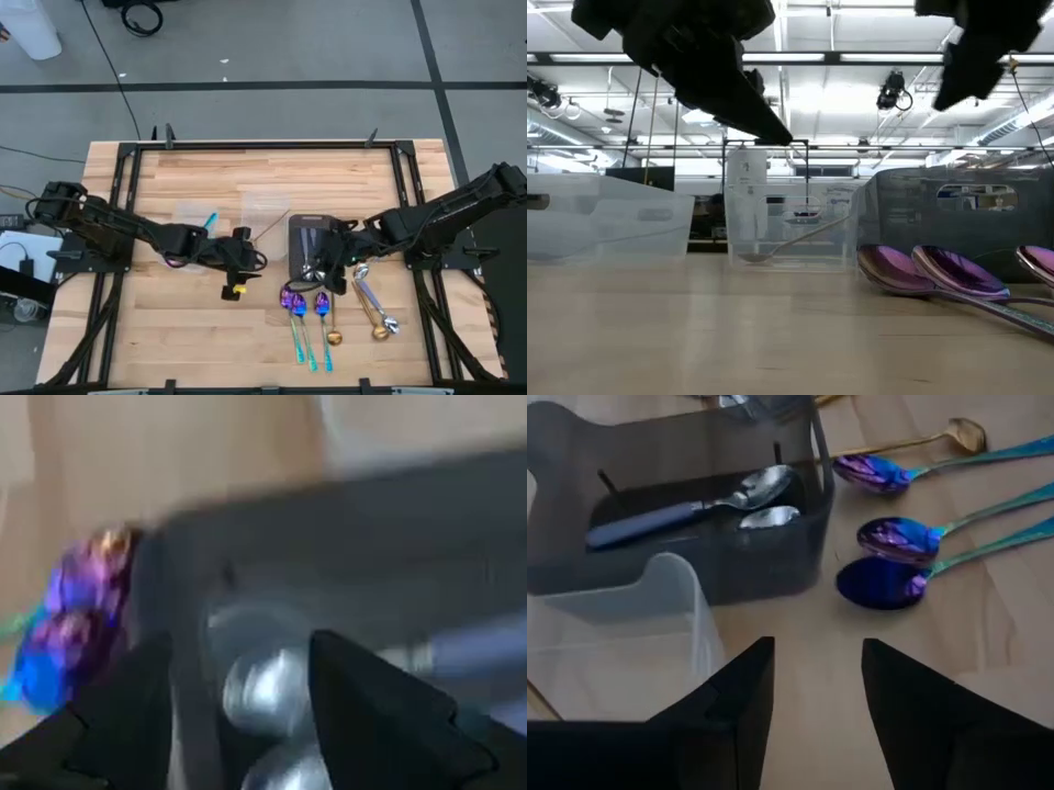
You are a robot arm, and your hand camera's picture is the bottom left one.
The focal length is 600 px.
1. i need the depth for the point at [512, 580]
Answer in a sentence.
Relative to the camera, the point at [512, 580] sits at a depth of 26.0 cm.
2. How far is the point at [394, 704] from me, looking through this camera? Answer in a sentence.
The z-distance from the camera to the point at [394, 704] is 8.0 cm.
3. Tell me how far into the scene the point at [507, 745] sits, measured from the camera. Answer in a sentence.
From the viewpoint of this photo, the point at [507, 745] is 7.0 cm away.
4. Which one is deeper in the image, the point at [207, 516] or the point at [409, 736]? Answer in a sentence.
As for the point at [409, 736] and the point at [207, 516], the farther away is the point at [207, 516].
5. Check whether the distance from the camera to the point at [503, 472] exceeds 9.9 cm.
yep
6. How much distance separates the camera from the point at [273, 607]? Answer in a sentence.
From the viewpoint of this photo, the point at [273, 607] is 26.1 cm away.
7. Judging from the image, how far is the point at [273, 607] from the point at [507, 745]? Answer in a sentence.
The distance of the point at [273, 607] from the point at [507, 745] is about 19.3 cm.
